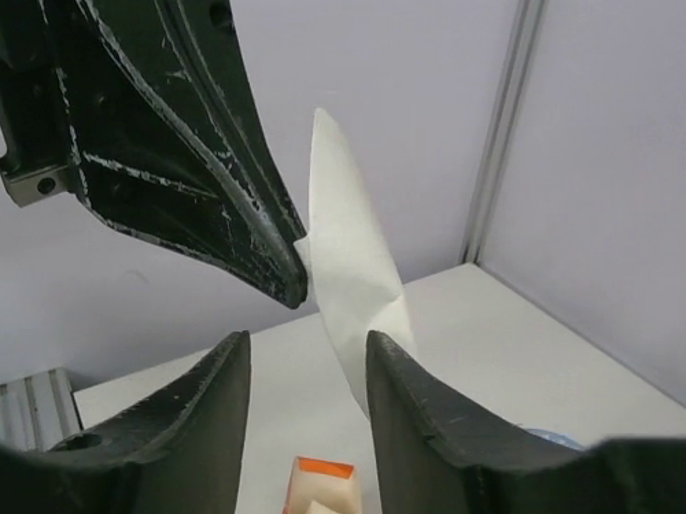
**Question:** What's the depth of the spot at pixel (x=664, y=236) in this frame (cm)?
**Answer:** 73.6 cm

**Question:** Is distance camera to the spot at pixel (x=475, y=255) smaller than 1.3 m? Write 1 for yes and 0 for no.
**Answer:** 1

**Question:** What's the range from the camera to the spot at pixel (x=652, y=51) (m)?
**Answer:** 0.705 m

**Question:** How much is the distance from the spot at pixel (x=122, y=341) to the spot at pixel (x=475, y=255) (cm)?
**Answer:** 65.0 cm

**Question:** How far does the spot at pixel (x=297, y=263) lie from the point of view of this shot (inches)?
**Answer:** 5.9 in

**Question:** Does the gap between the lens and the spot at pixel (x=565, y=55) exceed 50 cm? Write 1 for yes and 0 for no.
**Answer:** 1

